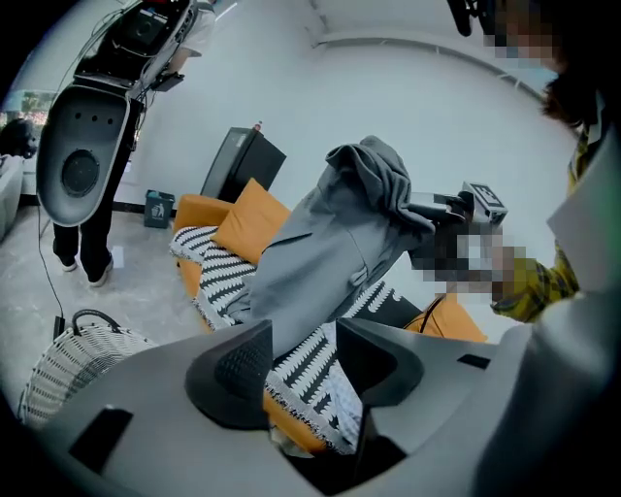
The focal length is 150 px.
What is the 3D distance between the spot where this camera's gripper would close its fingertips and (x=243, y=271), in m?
0.60

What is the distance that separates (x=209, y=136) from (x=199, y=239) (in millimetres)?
1039

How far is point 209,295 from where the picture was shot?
438 millimetres

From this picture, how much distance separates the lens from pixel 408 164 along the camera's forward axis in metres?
0.67

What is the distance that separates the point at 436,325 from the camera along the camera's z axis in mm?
499

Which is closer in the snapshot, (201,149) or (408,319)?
(408,319)

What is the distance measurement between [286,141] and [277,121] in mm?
311

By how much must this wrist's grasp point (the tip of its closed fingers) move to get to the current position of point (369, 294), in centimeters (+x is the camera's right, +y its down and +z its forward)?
(31.1, 17.4, 60.2)

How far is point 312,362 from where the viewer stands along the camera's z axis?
0.40m

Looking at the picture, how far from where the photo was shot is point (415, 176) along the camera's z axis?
25.70 inches

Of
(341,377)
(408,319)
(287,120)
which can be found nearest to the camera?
(341,377)

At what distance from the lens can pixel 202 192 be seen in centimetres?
104.3

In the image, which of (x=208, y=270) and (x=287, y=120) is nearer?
(x=208, y=270)

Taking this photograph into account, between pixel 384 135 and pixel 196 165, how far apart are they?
1526 millimetres

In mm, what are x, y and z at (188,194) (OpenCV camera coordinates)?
(-645, -306, 632)

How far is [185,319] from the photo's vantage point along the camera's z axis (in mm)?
585

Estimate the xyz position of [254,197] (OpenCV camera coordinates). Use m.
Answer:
(-0.268, -0.270, 0.686)

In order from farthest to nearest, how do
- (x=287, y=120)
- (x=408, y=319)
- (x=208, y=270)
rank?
(x=287, y=120), (x=408, y=319), (x=208, y=270)

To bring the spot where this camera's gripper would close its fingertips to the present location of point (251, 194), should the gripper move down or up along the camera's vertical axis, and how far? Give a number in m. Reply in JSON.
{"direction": "up", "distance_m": 0.339}

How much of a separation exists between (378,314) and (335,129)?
4.124 feet

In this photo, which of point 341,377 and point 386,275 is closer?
point 341,377

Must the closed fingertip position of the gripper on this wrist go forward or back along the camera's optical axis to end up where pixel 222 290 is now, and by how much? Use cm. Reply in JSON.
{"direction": "forward", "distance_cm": 36.7}

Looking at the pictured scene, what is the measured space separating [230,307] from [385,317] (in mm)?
710

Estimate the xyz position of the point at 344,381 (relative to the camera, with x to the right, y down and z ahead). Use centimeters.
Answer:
(11.6, 41.1, 36.0)

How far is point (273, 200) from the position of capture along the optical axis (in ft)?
2.42

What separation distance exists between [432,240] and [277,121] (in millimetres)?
1645

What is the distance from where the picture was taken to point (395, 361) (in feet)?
0.14
